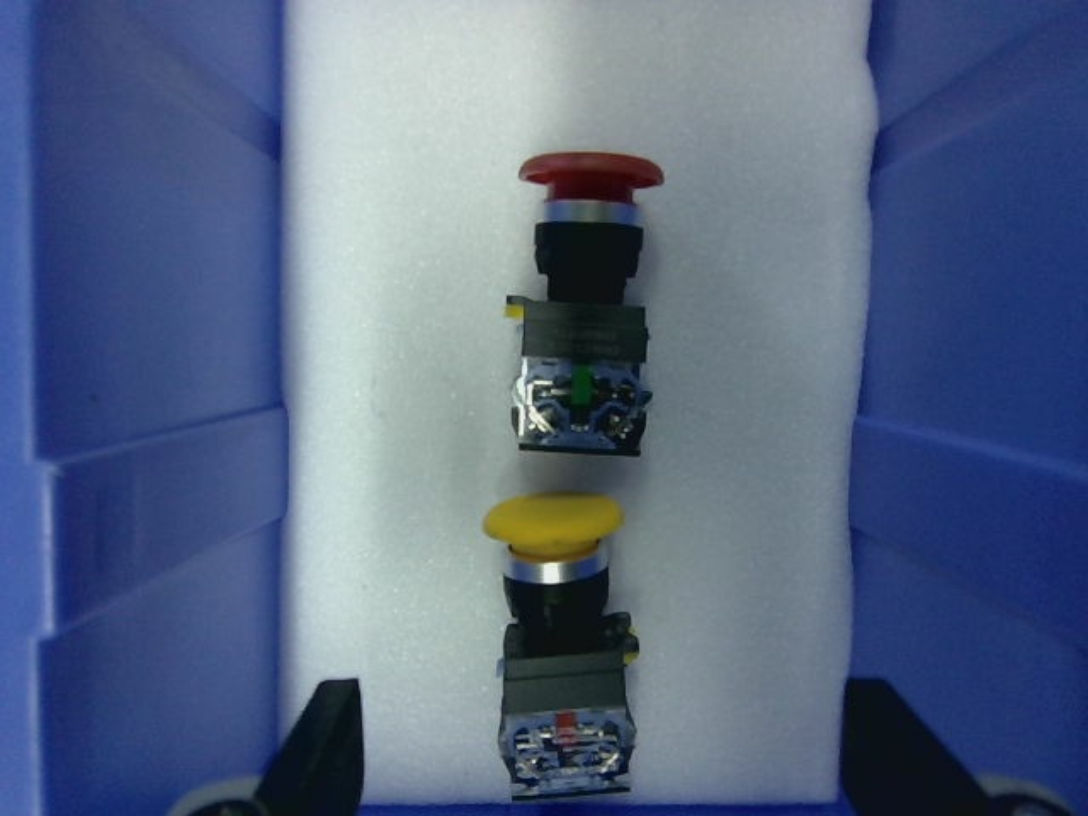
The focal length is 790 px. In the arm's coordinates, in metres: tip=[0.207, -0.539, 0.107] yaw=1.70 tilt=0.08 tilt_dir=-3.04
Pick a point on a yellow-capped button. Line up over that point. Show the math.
Yellow-capped button: pixel (553, 646)
Where the gripper would land: (595, 617)
Error right in the image ~ -0.012 m
Error up in the image ~ -0.008 m
Image right, in the arm's axes = (cos(yaw), sin(yaw)) = (cos(1.70), sin(1.70)) = (-0.129, 0.992)
Image up, in the arm's axes = (-sin(yaw), cos(yaw)) = (-0.992, -0.129)
Move = error right * image right + error up * image up = -0.012 * (-0.129, 0.992) + (-0.008) * (-0.992, -0.129) = (0.009, -0.011) m
Goal = tip + move = (0.207, -0.539) + (0.009, -0.011) = (0.216, -0.550) m
Distance to move = sqrt(0.009**2 + (-0.011)**2) = 0.014 m
Lined up before moving (within 0.02 m)? 0.014 < 0.02, so yes
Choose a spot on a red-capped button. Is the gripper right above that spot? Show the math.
Red-capped button: pixel (589, 340)
Where the gripper would land: (595, 617)
Error right in the image ~ -0.001 m
Error up in the image ~ 0.074 m
Image right, in the arm's axes = (cos(yaw), sin(yaw)) = (cos(1.70), sin(1.70)) = (-0.129, 0.992)
Image up, in the arm's axes = (-sin(yaw), cos(yaw)) = (-0.992, -0.129)
Move = error right * image right + error up * image up = -0.001 * (-0.129, 0.992) + 0.074 * (-0.992, -0.129) = (-0.073, -0.011) m
Goal = tip + move = (0.207, -0.539) + (-0.073, -0.011) = (0.134, -0.550) m
Distance to move = sqrt((-0.073)**2 + (-0.011)**2) = 0.074 m
Lined up (within 0.02 m)? 0.074 >= 0.02, so no
